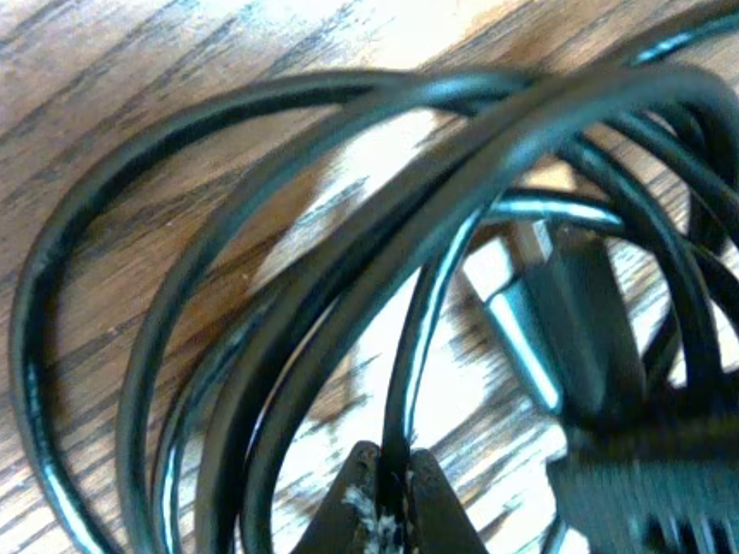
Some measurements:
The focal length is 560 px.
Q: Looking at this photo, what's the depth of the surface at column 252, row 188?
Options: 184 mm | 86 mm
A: 86 mm
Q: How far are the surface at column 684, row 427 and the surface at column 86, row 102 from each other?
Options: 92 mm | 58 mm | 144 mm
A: 92 mm
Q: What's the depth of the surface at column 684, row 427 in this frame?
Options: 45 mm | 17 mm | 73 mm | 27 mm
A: 73 mm
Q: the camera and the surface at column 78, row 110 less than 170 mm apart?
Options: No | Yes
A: Yes
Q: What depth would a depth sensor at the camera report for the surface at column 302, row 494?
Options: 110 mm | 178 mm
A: 110 mm
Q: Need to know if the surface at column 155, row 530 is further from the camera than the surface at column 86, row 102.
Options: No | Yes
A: Yes
